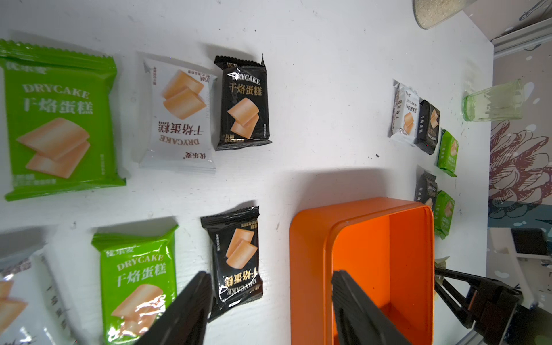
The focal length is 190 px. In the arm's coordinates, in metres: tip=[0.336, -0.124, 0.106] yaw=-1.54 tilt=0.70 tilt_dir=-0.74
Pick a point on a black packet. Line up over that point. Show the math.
Black packet: at (235, 260)
Where the gripper would land: (225, 233)
Gap right in the picture ~ 0.009 m
Gap up in the picture ~ -0.022 m
Picture right, in the arm's axes = (cos(yaw), sin(yaw)) = (cos(-1.54), sin(-1.54)) = (0.031, -1.000)
Picture up, in the arm's axes = (-sin(yaw), cos(yaw)) = (1.000, 0.031)
Move = gap right * picture right + gap up * picture up = 0.009 * (0.031, -1.000) + (-0.022) * (1.000, 0.031) = (-0.022, -0.010) m
Target = tip + move = (0.336, -0.124) + (-0.022, -0.010) = (0.314, -0.134) m
Distance to move = sqrt((-0.022)**2 + (-0.010)**2) = 0.024 m
Lined up to begin with (within 0.02 m)? 0.024 >= 0.02, so no
